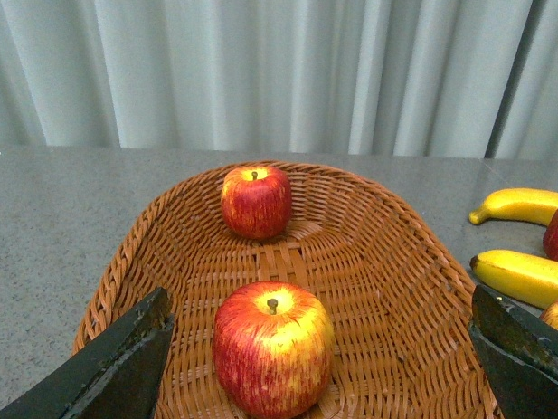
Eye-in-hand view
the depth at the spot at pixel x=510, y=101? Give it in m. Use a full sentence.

Along the camera's viewing axis, the spot at pixel x=510, y=101 is 0.596 m out.

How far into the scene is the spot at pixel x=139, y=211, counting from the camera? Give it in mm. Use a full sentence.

The camera sees the spot at pixel x=139, y=211 at a depth of 445 mm.

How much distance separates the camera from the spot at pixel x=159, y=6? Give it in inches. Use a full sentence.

Relative to the camera, the spot at pixel x=159, y=6 sits at a depth of 22.4 in.

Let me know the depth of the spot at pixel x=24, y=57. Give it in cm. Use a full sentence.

From where the picture was taken, the spot at pixel x=24, y=57 is about 56.9 cm away.

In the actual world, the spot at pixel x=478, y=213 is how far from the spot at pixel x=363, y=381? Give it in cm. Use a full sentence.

The Euclidean distance from the spot at pixel x=478, y=213 to the spot at pixel x=363, y=381 measures 29.6 cm.

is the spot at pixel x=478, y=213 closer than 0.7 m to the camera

Yep.

